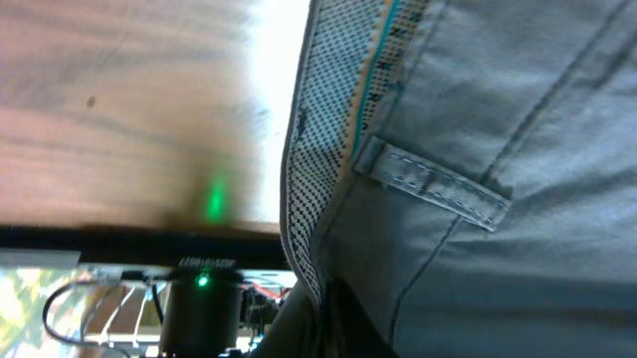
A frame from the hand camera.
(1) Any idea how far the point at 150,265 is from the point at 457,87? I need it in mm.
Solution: Approximately 273mm.
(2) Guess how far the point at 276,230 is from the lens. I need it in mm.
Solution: It's roughly 275mm from the lens.
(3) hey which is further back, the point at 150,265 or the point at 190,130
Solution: The point at 150,265.
